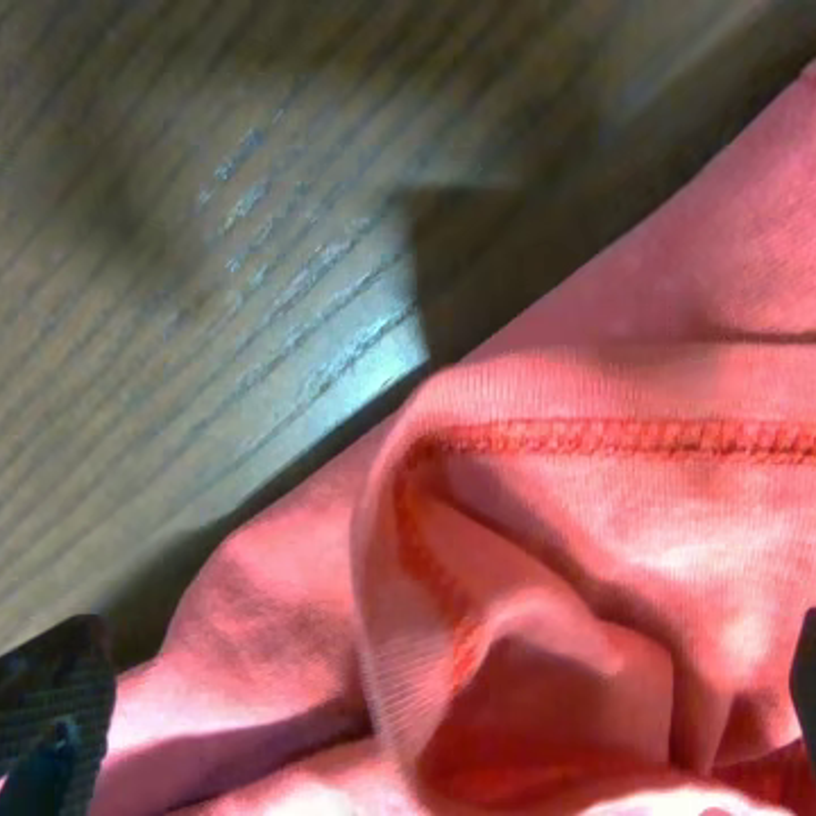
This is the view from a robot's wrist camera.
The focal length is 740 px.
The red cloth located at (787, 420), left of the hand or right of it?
right
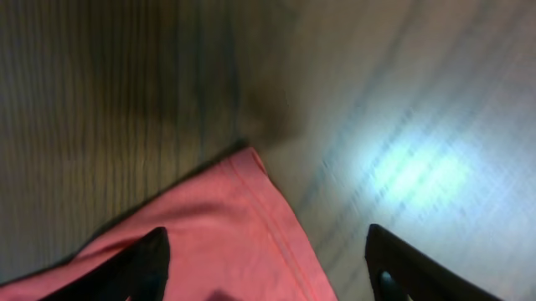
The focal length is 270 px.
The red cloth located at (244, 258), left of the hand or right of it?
left
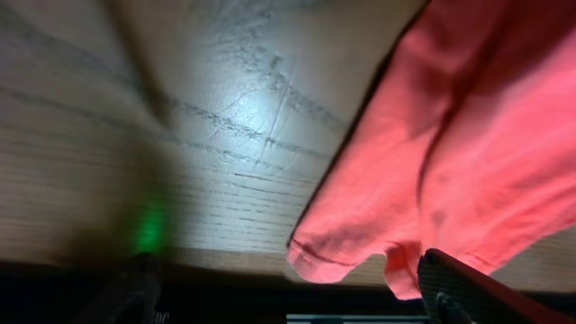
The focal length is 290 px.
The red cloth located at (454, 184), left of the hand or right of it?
right
